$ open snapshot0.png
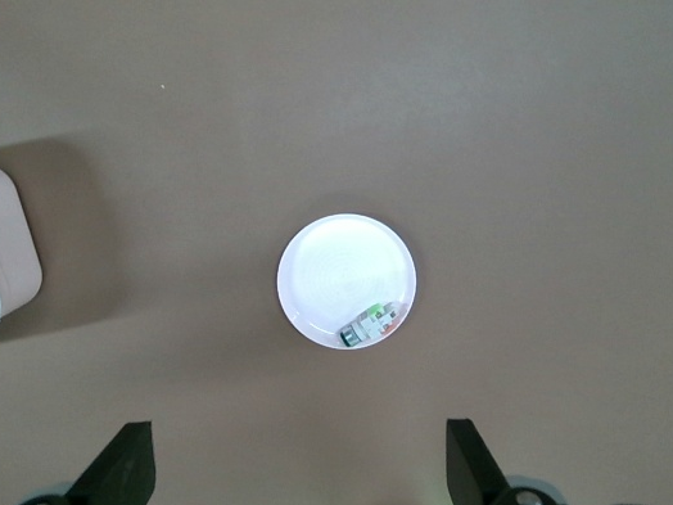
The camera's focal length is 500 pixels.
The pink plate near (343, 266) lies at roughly 67 centimeters from the camera.
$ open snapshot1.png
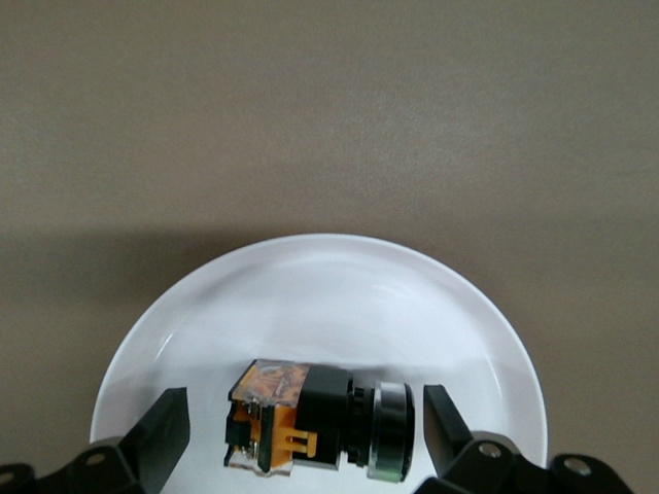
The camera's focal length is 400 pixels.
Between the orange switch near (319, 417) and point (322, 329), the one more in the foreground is the orange switch near (319, 417).
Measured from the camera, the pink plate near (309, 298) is 16 centimeters away.
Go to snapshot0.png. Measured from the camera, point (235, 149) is 65 centimeters away.
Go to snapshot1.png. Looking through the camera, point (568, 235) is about 17 centimeters away.
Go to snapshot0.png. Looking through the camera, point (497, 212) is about 66 centimeters away.
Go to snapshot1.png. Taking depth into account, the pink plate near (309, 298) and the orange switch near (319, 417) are 5 centimeters apart.
